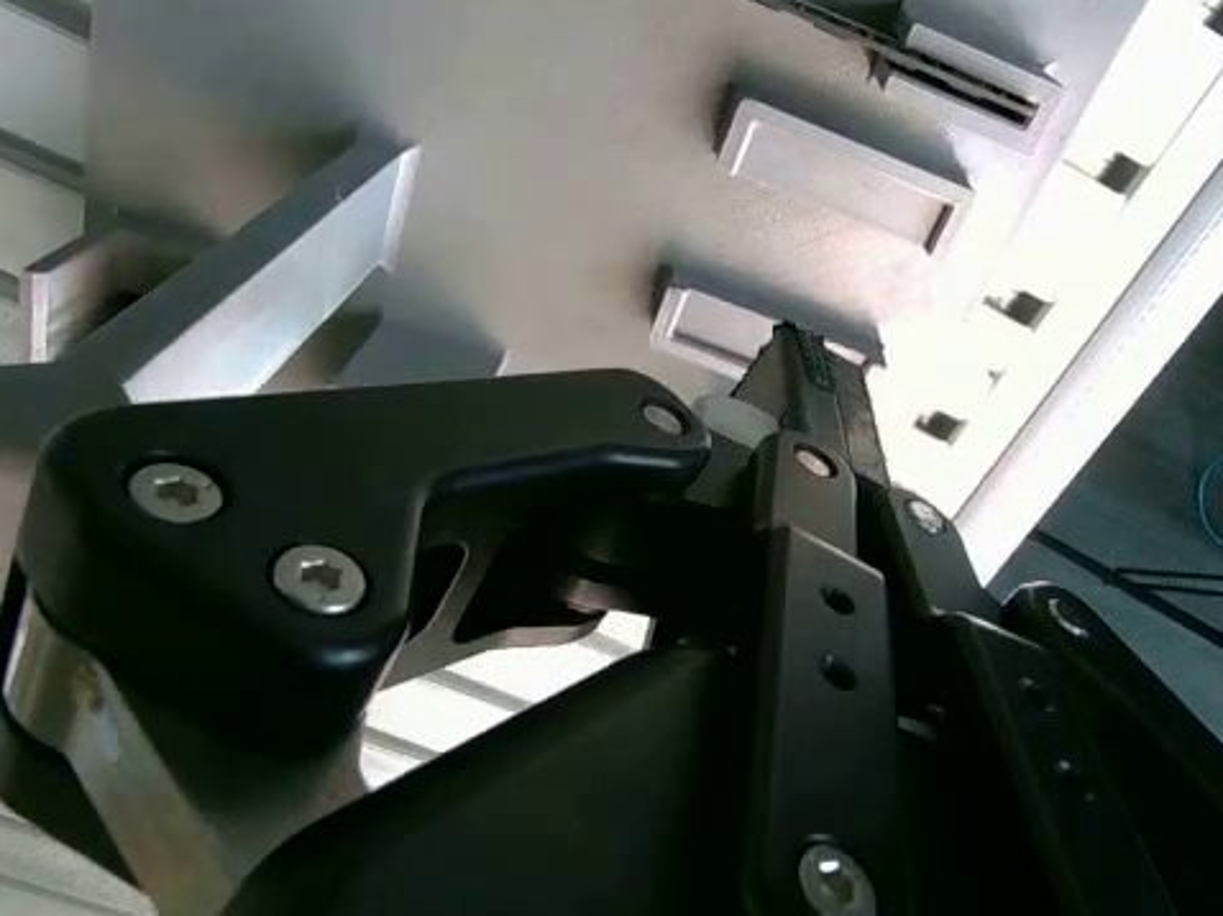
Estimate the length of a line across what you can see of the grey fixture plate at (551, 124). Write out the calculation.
Real size ≈ 23.2 cm
Edge pixels: (93, 124), (1070, 124)
Size in the image = 1070 - 93 = 977 px
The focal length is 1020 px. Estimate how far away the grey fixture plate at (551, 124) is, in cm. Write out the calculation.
Depth = focal length * real size / size in the image = 1020 * 23.2 / 977 = 24.2 cm
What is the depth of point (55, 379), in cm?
13.4
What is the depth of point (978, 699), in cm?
9.3
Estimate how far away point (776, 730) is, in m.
0.08
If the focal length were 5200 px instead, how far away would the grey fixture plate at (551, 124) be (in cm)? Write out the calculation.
Depth = focal length * real size / size in the image = 5200 * 23.2 / 977 = 123.5 cm
